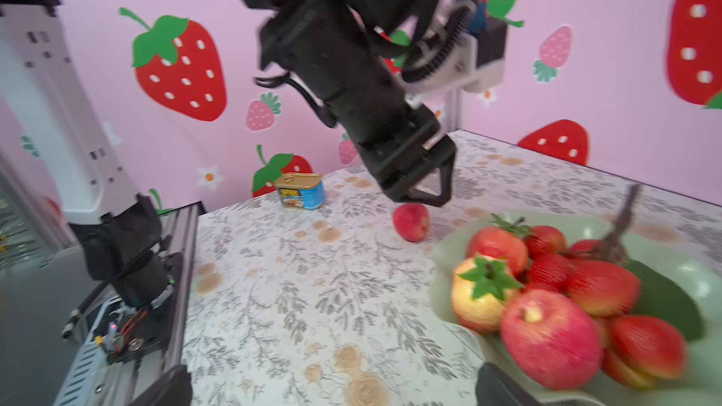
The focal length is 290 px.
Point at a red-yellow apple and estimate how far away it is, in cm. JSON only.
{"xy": [550, 337], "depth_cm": 18.4}
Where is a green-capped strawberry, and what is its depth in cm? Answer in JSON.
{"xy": [480, 291], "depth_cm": 23.1}
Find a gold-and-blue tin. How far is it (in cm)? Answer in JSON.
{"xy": [300, 191], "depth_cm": 57.3}
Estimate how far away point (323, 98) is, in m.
0.220
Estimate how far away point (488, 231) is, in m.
0.296
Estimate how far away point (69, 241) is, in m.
0.644
